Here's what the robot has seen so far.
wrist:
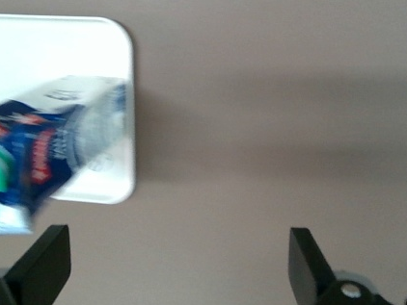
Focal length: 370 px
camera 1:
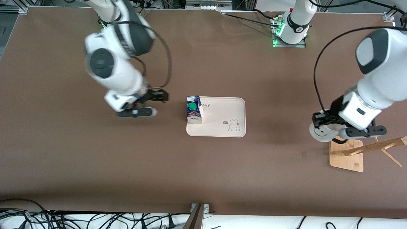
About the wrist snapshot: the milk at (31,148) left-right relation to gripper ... left
